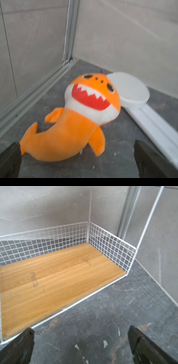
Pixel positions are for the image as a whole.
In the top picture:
I need to line up with the white stand located at (134, 91). How far sideways (inches)? Return JSON. Count right as positive.
Answer: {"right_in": 5.9}
How far ahead of your fingertips is the white stand located at (134, 91), counting only the way the gripper faces (inches)? Return JSON.
Answer: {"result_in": 8.2}
